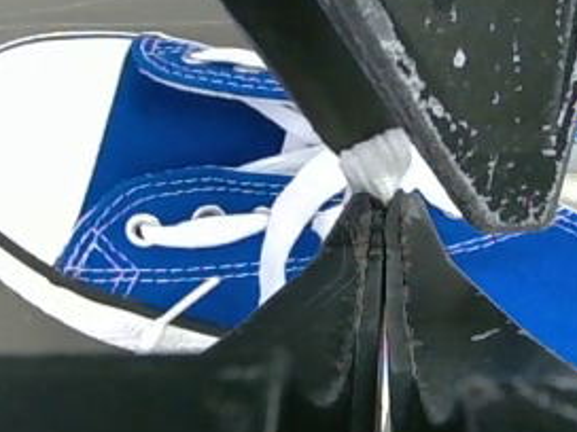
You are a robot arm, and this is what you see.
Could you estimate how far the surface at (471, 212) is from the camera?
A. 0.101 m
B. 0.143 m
A. 0.101 m
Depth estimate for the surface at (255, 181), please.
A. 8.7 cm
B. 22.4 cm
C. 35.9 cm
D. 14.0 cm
B. 22.4 cm
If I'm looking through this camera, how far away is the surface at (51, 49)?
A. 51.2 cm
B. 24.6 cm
B. 24.6 cm
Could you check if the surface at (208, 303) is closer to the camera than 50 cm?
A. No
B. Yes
B. Yes
